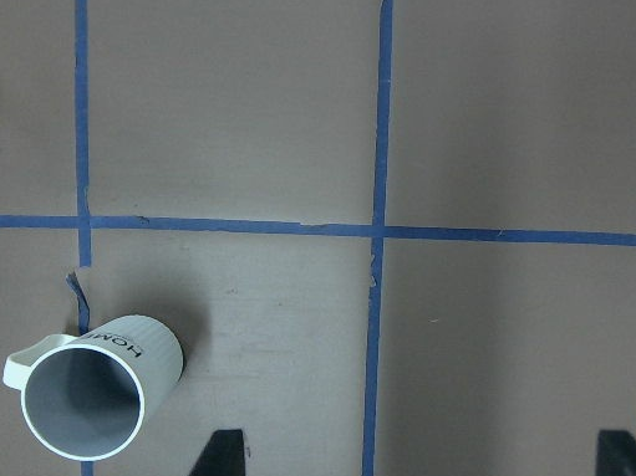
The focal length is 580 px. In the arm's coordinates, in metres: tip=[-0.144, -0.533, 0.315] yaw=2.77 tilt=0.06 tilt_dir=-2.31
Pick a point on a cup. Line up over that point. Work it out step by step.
Cup: pixel (90, 388)
Going straight down, the gripper lands at: (382, 284)
Error right in the image ≈ -0.236 m
Error up in the image ≈ -0.077 m
Image right, in the arm's axes = (cos(yaw), sin(yaw)) = (cos(2.77), sin(2.77)) = (-0.932, 0.363)
Image up, in the arm's axes = (-sin(yaw), cos(yaw)) = (-0.363, -0.932)
Move = error right × image right + error up × image up = -0.236 × (-0.932, 0.363) + (-0.077) × (-0.363, -0.932) = (0.248, -0.014) m
Target = tip + move = (-0.144, -0.533) + (0.248, -0.014) = (0.104, -0.547) m
Distance to move = √(0.248² + (-0.014)²) = 0.248 m
Lined up already (within 0.02 m)? 0.248 ≥ 0.02, so no
